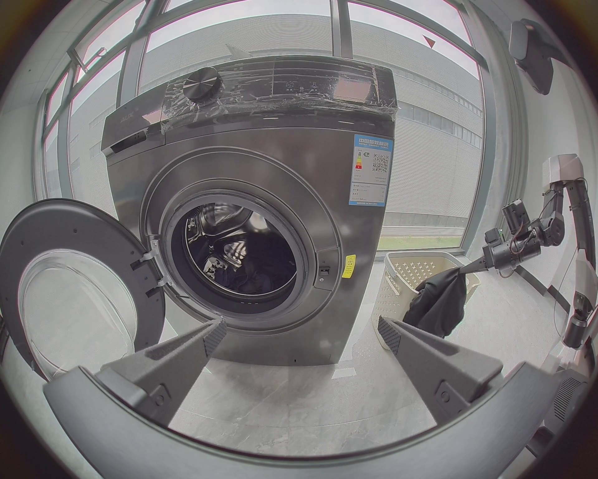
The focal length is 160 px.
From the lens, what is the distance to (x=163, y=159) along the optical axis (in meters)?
0.21

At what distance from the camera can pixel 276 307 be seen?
1.190 ft

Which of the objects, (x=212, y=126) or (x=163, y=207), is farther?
(x=163, y=207)

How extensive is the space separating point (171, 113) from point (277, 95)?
17.3 cm

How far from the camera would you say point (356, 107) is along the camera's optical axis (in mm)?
180

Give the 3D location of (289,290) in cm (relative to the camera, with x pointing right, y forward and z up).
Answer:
(-2.1, 37.4, -12.1)

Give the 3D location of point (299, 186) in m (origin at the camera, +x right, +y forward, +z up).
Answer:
(0.001, 0.244, 0.081)

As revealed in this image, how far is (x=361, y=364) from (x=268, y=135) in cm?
75.7

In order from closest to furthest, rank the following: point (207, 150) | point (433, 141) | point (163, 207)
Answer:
1. point (207, 150)
2. point (163, 207)
3. point (433, 141)

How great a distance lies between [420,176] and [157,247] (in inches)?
57.43

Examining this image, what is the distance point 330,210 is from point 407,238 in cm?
124.4

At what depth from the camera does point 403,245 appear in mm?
1191

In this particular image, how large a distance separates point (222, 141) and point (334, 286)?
335 mm

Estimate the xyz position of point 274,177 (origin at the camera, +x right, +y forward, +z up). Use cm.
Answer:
(-3.6, 23.9, 9.4)

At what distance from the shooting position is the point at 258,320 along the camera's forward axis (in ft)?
1.25

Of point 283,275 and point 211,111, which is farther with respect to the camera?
point 283,275

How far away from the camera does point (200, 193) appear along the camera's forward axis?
24.8cm

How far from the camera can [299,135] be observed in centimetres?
20.7

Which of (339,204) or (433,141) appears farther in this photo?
(433,141)

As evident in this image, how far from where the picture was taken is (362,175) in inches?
9.10

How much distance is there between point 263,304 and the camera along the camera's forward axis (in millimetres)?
399

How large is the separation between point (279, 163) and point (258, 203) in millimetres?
72

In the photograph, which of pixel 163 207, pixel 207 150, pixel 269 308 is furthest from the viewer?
pixel 269 308
